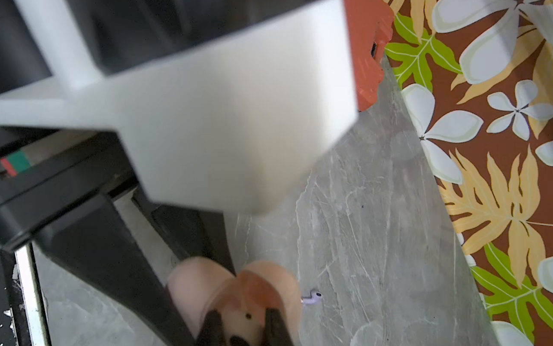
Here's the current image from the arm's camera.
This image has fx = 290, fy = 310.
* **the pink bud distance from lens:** 92 mm
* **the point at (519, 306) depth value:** 658 mm
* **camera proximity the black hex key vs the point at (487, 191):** No black hex key visible
